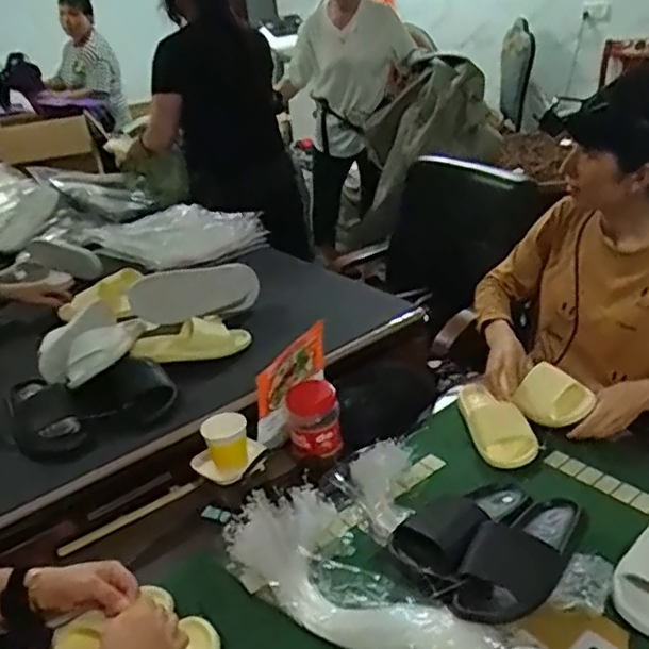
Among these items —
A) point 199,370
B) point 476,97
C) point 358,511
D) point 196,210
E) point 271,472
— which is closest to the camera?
point 358,511

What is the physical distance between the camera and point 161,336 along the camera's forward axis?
1.23 m

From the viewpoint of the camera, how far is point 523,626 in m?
0.80

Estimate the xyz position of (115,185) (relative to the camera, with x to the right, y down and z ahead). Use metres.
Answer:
(-0.598, -0.397, 1.909)

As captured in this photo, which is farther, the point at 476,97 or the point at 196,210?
the point at 476,97

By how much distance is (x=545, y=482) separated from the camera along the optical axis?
3.424ft

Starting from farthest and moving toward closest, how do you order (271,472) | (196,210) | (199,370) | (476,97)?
(476,97)
(196,210)
(199,370)
(271,472)

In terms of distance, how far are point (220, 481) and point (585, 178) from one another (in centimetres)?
78.1

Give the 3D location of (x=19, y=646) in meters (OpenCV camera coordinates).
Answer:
(-0.382, 0.403, 0.835)

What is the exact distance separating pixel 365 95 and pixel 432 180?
869 mm

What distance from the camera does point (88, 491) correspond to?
3.358ft

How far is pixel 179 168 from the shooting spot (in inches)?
84.26

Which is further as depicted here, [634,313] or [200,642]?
[634,313]

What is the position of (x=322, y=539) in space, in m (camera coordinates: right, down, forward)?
(-0.002, 0.319, 0.986)

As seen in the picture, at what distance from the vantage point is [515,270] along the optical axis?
1362 millimetres

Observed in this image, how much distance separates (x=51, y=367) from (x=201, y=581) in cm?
44.2

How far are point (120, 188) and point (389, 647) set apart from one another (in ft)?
4.91

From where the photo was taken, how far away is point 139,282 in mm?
1303

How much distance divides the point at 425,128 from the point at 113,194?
105.1 centimetres

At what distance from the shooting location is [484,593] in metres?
0.80

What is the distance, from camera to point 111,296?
53.30 inches

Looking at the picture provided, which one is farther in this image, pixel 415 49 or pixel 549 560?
pixel 415 49

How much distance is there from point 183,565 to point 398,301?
765 millimetres
